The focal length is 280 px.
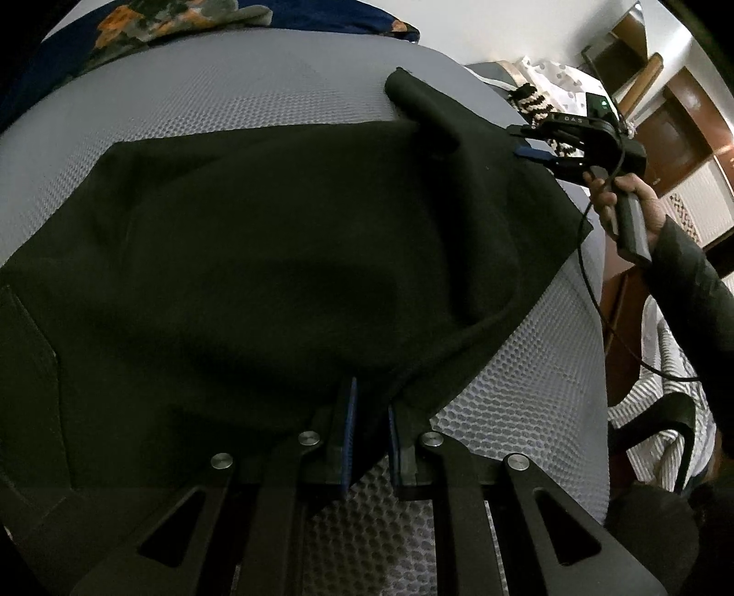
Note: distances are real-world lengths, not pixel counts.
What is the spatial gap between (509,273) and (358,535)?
184 mm

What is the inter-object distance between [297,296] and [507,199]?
0.742 feet

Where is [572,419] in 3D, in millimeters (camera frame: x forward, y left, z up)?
(162, -157, -85)

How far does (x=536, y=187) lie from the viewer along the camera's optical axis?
0.272 m

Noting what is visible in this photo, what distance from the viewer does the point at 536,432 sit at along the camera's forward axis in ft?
0.471

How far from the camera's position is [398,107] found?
24.3cm

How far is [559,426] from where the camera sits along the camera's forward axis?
15.4cm

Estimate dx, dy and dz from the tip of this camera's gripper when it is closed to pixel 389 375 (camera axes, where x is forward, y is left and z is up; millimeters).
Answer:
(0, -11, 3)

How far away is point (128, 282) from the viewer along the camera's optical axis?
0.323 feet

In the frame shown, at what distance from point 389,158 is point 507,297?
127 mm

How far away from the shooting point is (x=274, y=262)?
12.9 cm

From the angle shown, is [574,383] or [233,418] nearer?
[233,418]

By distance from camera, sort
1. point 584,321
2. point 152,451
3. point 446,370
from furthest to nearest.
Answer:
point 584,321 → point 446,370 → point 152,451

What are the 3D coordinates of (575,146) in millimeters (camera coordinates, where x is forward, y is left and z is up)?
(220, -244, 191)

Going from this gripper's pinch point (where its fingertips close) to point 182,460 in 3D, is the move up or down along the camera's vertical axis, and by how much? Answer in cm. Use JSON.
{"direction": "down", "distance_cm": 3.0}

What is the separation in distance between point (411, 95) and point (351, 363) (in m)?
0.269

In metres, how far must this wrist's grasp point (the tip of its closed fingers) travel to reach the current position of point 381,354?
0.016

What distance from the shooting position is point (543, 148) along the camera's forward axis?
1.369 feet

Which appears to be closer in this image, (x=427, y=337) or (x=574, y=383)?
(x=427, y=337)

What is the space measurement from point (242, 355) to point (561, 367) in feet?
0.725

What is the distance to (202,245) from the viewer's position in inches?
4.70

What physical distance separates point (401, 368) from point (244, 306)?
7.9 centimetres

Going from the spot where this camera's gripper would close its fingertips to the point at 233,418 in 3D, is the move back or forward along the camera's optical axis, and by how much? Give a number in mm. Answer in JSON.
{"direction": "back", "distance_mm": 25}

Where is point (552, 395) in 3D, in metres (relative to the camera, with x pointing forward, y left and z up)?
(0.168, -0.136, -0.063)

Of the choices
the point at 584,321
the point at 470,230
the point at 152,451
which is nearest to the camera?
the point at 152,451

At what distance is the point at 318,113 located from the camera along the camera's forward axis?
19.7 cm
